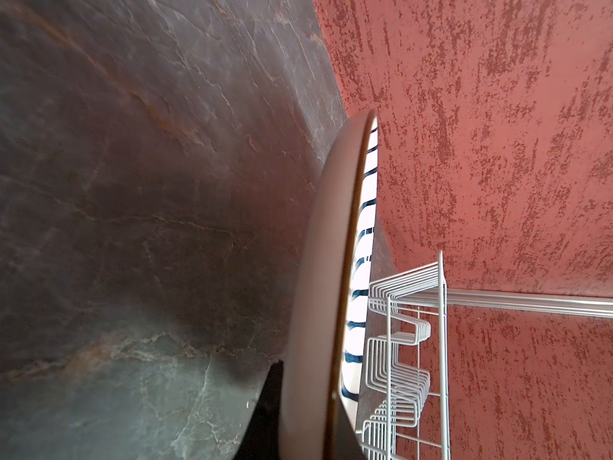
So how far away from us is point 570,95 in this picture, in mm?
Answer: Close to 315mm.
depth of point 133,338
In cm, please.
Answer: Depth: 10.9cm.
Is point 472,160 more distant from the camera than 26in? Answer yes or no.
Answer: no
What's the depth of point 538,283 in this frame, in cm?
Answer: Looks like 64.8cm.
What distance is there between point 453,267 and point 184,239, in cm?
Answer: Close to 71.2cm.
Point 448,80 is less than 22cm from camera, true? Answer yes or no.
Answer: no
